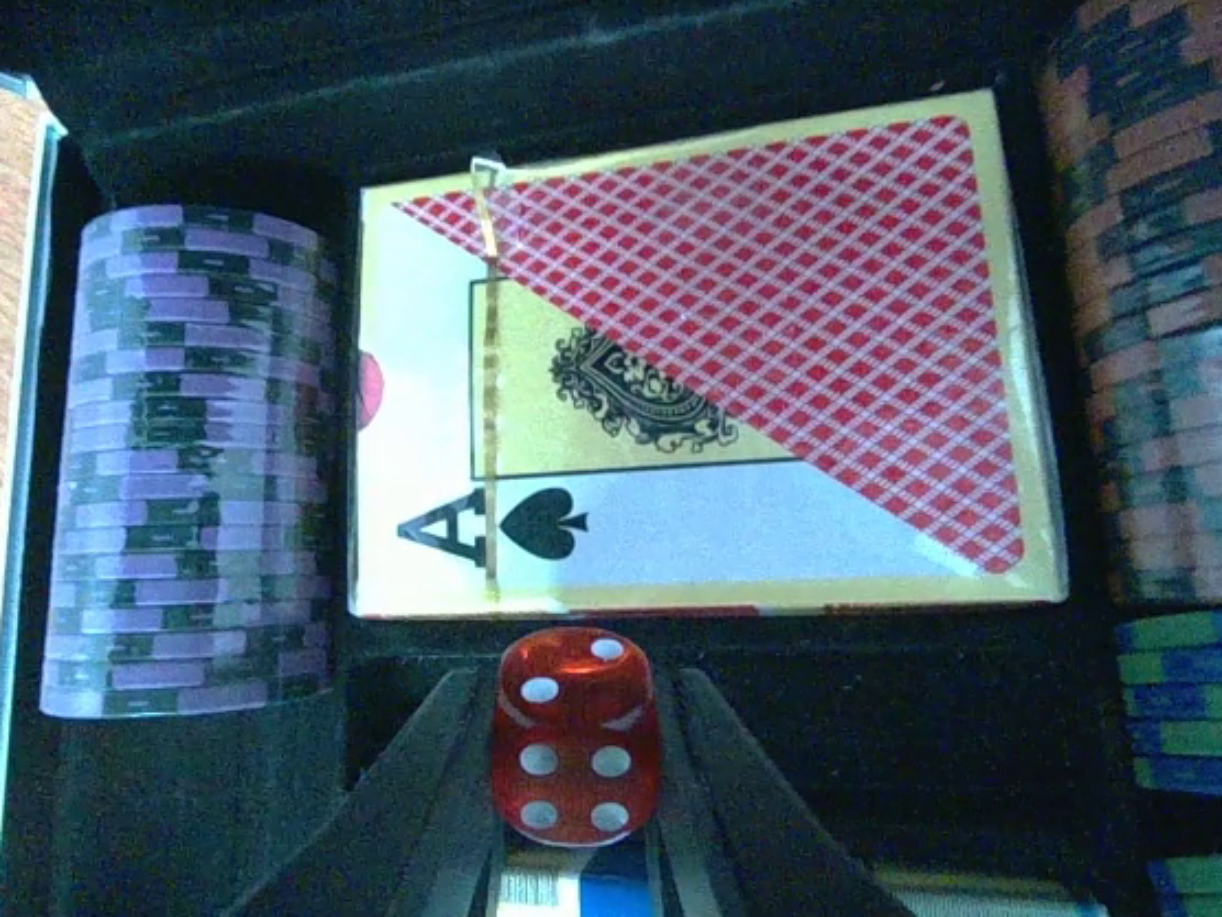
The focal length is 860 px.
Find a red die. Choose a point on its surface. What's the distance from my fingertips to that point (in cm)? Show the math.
Where the fingertips would meet: at (573, 713), depth ≈ 9.5 cm
Red die: at (574, 759), depth ≈ 8.4 cm
Forward = object depth - fingertip depth = 8.4 - 9.5 = -1.1 cm
Right of the fingertips ≈ 0.0 cm
Down from the fingertips ≈ 0.1 cm
Distance = √(forward² + right² + down²) = √((-1.1)² + 0.0² + 0.1²) = 1.1 cm
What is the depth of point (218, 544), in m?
0.114
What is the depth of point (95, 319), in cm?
12.0
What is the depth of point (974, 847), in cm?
10.0
